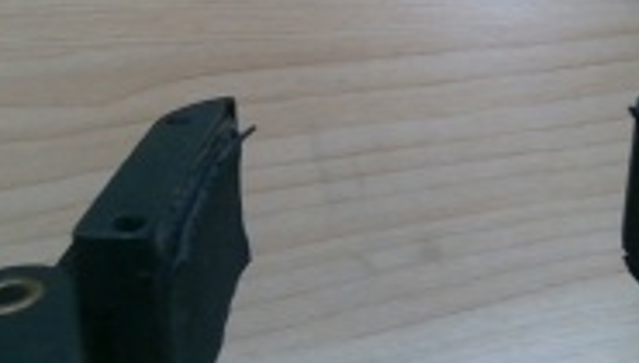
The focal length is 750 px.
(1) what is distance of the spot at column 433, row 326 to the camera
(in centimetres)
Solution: Approximately 16.8 centimetres.
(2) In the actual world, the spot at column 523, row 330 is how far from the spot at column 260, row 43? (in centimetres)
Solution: Approximately 10.1 centimetres.
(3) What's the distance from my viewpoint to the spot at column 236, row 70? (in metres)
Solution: Approximately 0.200 metres.
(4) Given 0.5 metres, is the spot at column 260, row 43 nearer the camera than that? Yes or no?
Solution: Yes.
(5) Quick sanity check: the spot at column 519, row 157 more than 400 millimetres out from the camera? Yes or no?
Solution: No.
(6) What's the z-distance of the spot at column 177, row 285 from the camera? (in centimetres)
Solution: Approximately 7.5 centimetres.
